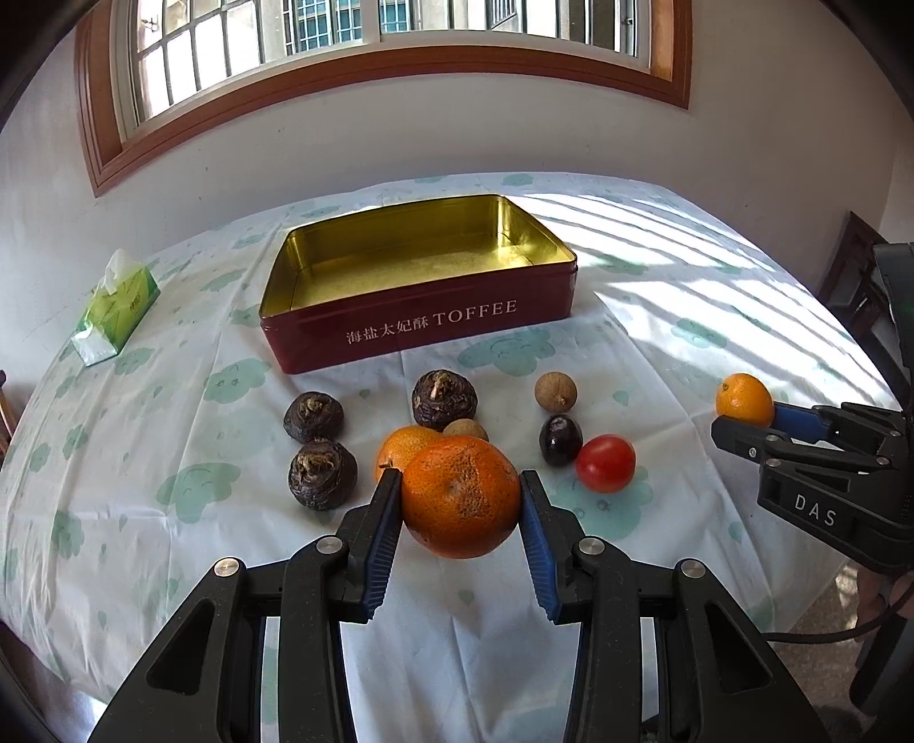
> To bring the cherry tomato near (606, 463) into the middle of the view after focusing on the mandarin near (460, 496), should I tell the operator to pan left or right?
right
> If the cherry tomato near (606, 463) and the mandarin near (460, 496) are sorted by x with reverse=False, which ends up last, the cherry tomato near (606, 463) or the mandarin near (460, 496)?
the cherry tomato
